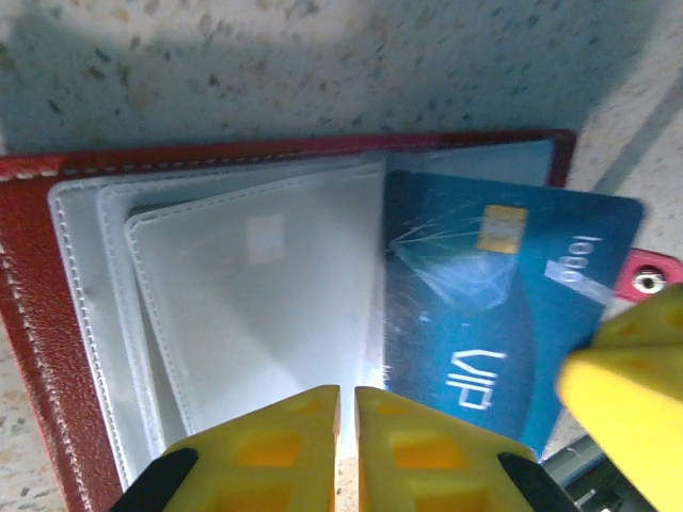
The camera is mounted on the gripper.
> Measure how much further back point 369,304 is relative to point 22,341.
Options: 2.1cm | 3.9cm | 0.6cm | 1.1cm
3.9cm
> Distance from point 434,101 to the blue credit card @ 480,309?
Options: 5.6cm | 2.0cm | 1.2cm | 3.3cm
5.6cm
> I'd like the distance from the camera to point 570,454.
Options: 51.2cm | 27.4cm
27.4cm
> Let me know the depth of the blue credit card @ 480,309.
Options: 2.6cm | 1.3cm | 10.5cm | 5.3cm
10.5cm
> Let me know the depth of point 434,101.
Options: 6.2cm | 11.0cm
11.0cm
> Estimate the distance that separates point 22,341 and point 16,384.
1.1cm
